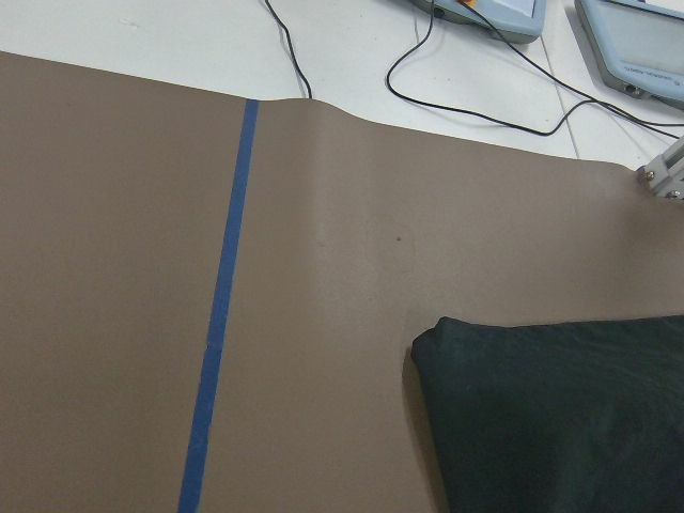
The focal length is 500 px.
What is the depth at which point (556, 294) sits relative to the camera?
37.7 centimetres

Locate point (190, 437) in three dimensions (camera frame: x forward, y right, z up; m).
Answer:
(0.269, -0.082, -0.096)

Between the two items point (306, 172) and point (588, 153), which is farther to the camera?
point (588, 153)

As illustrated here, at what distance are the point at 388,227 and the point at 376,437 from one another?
153mm

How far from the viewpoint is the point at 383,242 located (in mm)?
365

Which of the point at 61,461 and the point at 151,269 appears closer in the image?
the point at 61,461

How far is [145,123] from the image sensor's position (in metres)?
0.368

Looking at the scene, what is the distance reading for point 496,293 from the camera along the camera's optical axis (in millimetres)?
365

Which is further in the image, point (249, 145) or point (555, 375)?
point (249, 145)

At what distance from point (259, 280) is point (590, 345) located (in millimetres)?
237

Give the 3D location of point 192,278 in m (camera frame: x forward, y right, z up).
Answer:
(0.316, -0.095, -0.012)

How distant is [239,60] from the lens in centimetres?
58.1

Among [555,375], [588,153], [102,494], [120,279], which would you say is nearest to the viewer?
[102,494]

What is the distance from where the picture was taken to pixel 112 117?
1.197 ft

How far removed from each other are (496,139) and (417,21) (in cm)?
22.0

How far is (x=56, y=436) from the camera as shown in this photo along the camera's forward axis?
0.834 feet

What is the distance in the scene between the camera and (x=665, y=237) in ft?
1.431

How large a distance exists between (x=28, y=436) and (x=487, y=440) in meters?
0.252

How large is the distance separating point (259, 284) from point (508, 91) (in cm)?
50.6

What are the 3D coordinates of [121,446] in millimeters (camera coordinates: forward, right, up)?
(259, -115, -98)

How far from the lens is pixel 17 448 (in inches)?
9.75

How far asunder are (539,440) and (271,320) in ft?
0.596

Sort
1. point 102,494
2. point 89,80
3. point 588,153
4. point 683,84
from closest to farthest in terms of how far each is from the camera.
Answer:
point 102,494 < point 89,80 < point 588,153 < point 683,84
